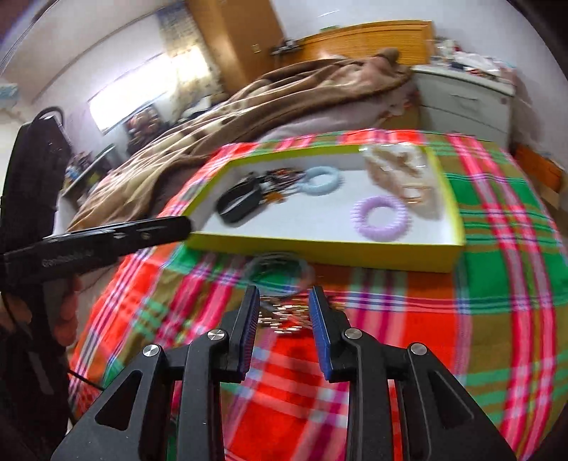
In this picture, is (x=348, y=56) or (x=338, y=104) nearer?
(x=338, y=104)

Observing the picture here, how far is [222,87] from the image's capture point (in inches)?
80.21

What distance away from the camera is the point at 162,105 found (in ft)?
5.970

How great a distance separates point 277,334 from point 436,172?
20.8 cm

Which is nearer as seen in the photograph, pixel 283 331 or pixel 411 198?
pixel 283 331

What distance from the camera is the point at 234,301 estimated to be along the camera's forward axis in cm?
17.8

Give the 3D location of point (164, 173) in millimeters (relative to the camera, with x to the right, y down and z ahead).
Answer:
(-302, -165, 483)

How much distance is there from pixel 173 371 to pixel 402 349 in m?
0.088

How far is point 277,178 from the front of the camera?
26.9 cm

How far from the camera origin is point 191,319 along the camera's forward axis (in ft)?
0.578

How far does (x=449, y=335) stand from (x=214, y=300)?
19.1 centimetres

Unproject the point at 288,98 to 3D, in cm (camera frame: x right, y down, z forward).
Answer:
(1.7, -42.3, 56.2)

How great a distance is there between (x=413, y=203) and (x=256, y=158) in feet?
0.712

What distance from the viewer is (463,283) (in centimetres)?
12.0

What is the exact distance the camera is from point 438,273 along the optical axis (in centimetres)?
13.5

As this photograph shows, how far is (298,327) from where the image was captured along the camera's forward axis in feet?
0.469
